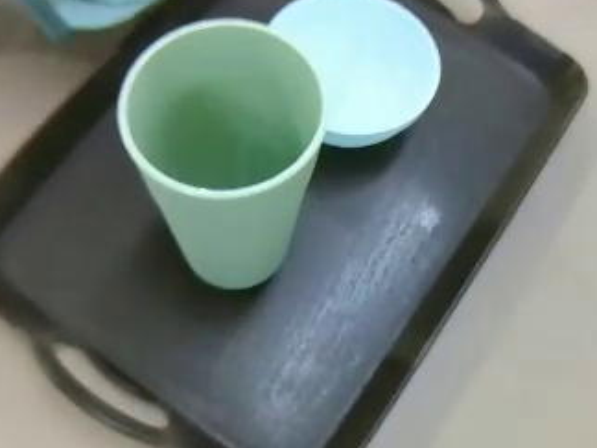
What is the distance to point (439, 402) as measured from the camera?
1.293 feet

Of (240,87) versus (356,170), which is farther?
(356,170)

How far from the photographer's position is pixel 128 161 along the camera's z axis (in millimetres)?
438

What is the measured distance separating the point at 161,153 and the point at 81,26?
0.503ft

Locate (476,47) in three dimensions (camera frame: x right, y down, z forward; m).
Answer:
(0.134, -0.139, 0.494)

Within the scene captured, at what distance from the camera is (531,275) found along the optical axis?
0.430 meters

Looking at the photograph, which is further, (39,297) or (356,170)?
(356,170)

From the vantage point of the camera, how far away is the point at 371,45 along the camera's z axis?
0.422 metres

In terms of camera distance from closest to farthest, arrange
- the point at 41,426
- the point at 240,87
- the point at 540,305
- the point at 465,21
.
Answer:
the point at 240,87 < the point at 41,426 < the point at 540,305 < the point at 465,21

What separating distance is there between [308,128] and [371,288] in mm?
146

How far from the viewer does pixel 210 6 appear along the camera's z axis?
1.603 ft

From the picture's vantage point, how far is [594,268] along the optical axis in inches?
17.17

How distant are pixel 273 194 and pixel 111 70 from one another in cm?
23.1

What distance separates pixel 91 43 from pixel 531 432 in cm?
41.2

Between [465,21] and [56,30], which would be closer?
[56,30]

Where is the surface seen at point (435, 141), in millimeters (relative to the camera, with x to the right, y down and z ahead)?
(94, -59, 458)

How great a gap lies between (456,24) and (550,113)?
0.102 metres

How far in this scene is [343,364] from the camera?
1.296ft

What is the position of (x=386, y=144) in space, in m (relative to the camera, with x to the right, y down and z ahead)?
(0.059, -0.055, 0.453)

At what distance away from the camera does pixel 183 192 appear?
25.8cm

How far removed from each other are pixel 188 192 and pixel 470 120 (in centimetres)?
27.4

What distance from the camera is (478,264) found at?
0.400m

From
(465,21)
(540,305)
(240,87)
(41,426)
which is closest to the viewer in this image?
(240,87)
